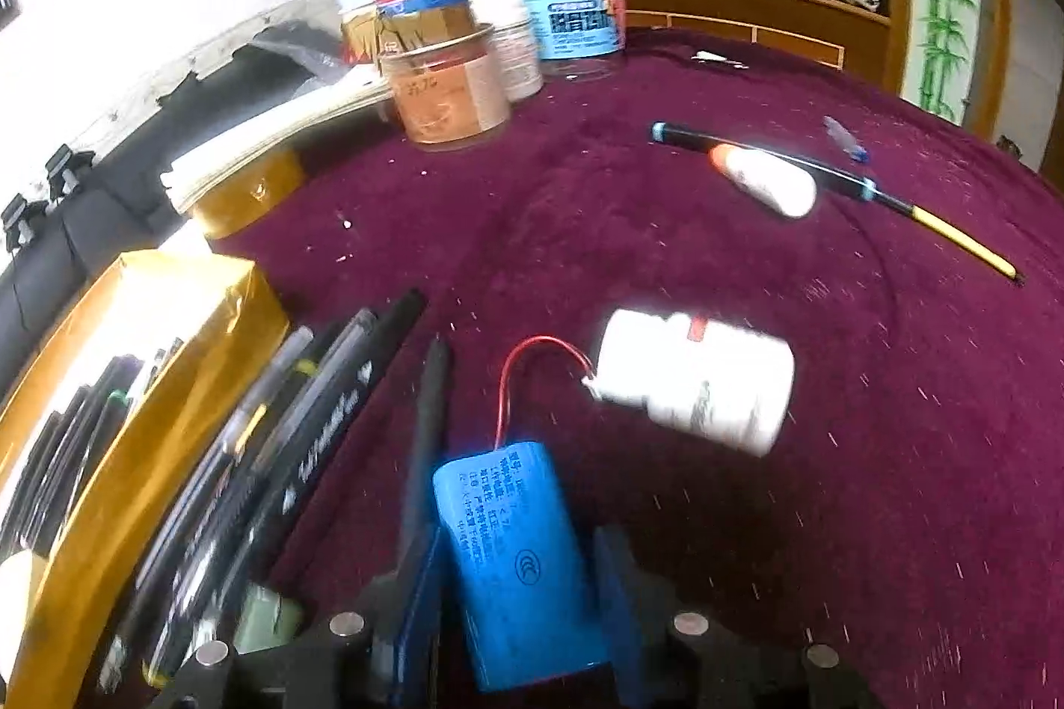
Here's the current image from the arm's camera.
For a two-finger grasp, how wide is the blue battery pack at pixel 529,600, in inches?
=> 1.2 in.
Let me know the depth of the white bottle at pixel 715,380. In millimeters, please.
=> 112 mm.
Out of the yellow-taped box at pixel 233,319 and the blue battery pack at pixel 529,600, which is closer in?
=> The blue battery pack.
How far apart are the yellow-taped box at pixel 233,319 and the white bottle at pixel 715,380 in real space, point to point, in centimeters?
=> 18.4 cm.
